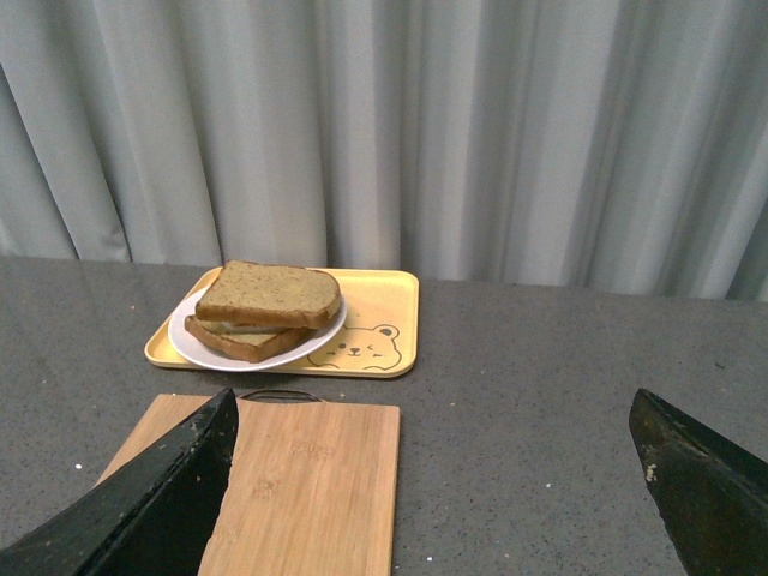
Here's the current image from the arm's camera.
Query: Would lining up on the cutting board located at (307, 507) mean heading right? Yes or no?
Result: no
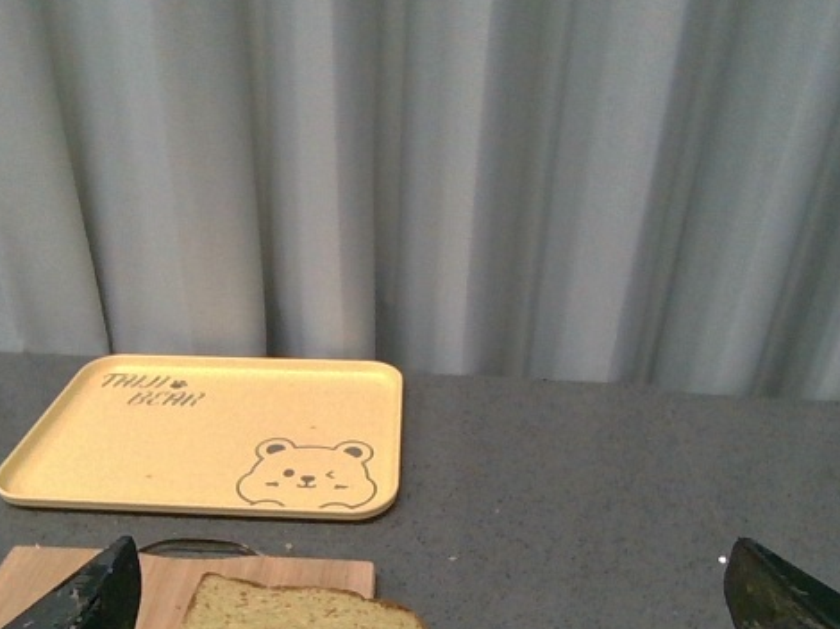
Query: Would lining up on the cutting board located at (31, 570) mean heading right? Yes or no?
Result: no
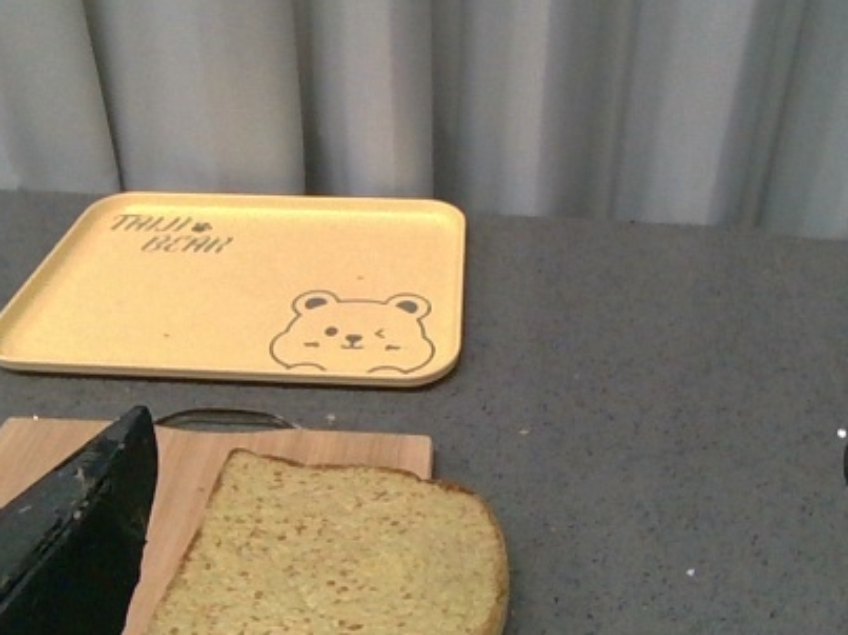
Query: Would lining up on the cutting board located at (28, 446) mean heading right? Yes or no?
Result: no
